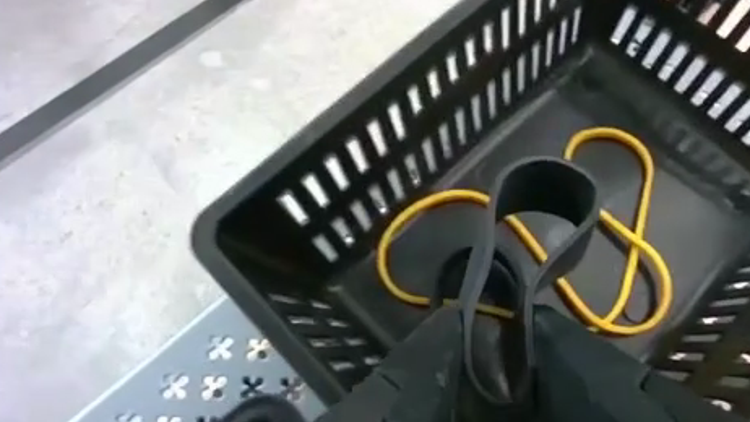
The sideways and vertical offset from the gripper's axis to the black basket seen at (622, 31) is 1.9 inches right and 2.3 inches up.
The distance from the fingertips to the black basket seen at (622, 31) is 4.8 inches.
